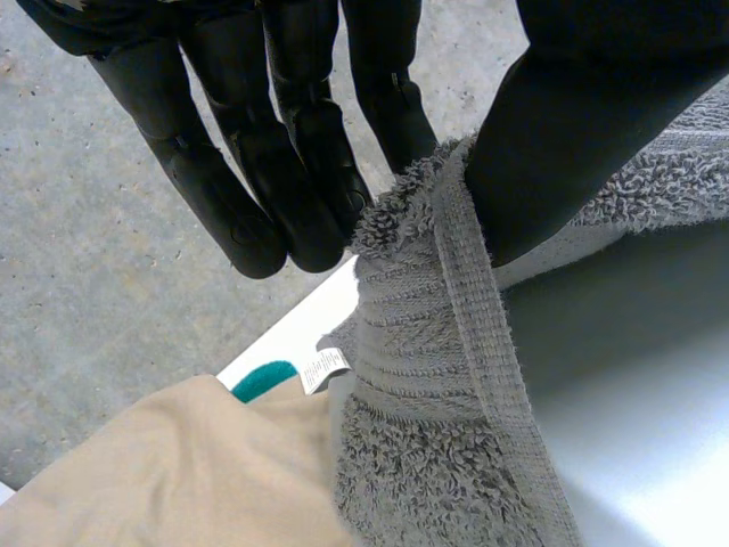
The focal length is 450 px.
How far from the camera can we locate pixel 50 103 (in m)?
0.481

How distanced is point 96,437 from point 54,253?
0.294 metres

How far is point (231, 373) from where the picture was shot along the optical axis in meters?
0.575

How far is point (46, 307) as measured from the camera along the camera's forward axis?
513 mm

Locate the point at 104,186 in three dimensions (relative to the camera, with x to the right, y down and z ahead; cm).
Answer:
(-30.2, -10.5, 51.3)

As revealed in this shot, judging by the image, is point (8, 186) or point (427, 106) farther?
point (427, 106)

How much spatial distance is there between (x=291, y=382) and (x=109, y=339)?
0.299m

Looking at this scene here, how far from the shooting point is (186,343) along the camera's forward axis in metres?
0.580

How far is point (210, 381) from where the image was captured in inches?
11.79

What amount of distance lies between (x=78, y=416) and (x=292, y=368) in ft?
1.031

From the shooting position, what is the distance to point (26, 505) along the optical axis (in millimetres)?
250

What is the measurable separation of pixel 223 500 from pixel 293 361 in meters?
0.278

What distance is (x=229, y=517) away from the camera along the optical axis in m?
0.220

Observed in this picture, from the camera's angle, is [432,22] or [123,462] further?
[432,22]

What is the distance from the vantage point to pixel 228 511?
0.731 ft

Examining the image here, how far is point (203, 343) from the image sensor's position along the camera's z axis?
0.588m

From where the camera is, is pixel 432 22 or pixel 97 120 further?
pixel 432 22

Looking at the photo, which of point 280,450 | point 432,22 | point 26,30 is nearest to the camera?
point 280,450

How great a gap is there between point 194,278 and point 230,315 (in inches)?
2.66

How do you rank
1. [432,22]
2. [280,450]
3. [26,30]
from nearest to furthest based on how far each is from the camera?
[280,450] < [26,30] < [432,22]

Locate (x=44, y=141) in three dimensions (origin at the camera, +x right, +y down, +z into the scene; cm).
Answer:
(-35.1, -14.8, 48.5)

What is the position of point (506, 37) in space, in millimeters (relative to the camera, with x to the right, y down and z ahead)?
(213, -365, 673)

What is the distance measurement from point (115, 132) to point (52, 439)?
378 millimetres
